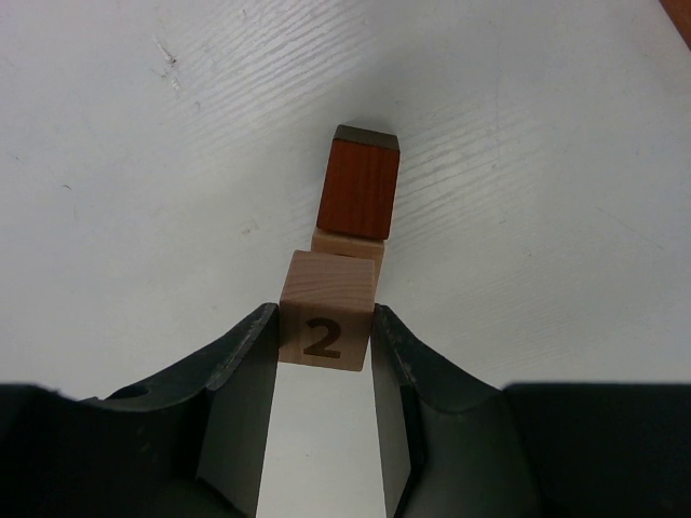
Q1. I need to know whether the pale block at (327,297) is too wide for fingers that open to 20 mm. Is it?
1: No 2: Yes
A1. 2

Q2. On screen, is the pale block at (327,297) positioned down or up compared with the dark brown block at (358,193)?
1: down 2: up
A2. 1

